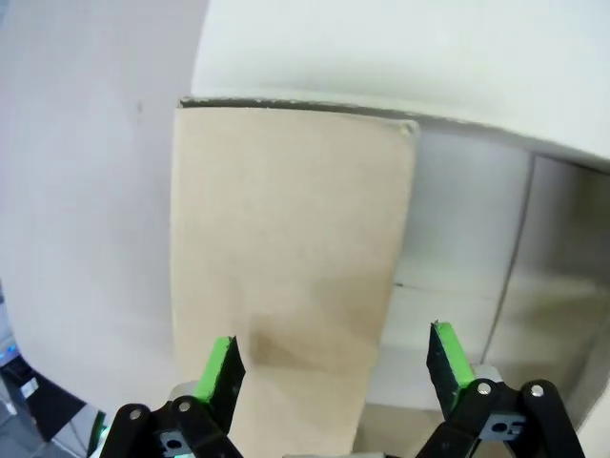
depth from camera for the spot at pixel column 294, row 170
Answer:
5.1 inches
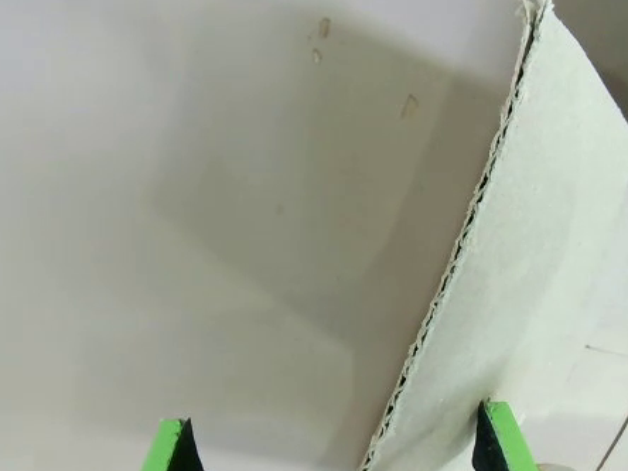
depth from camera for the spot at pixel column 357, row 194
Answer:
10.3 inches
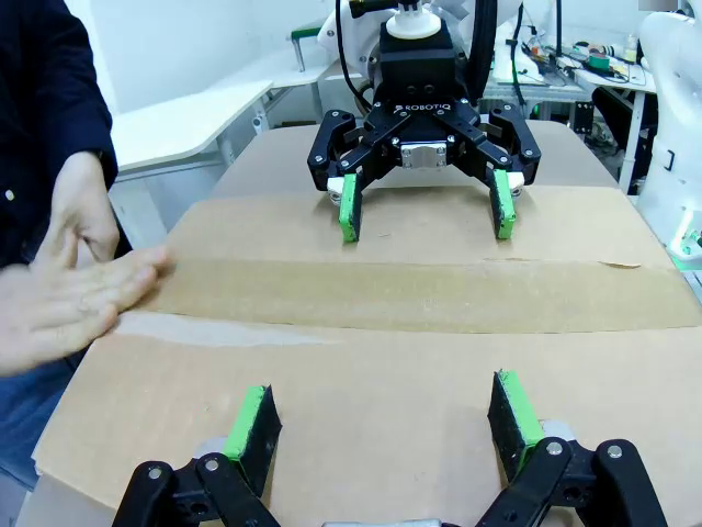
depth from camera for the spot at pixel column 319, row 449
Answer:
5.2 inches
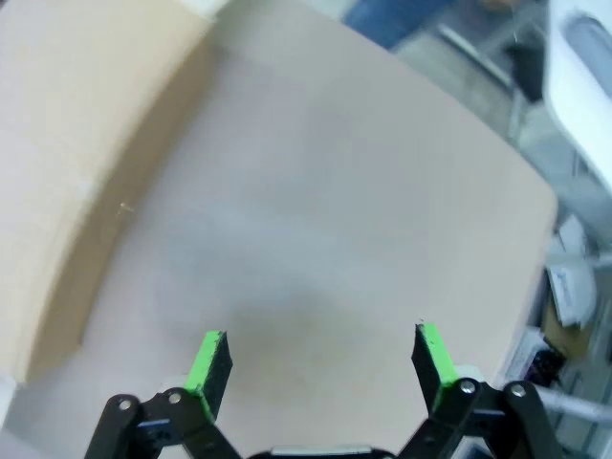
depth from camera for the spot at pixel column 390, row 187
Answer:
12.5 inches
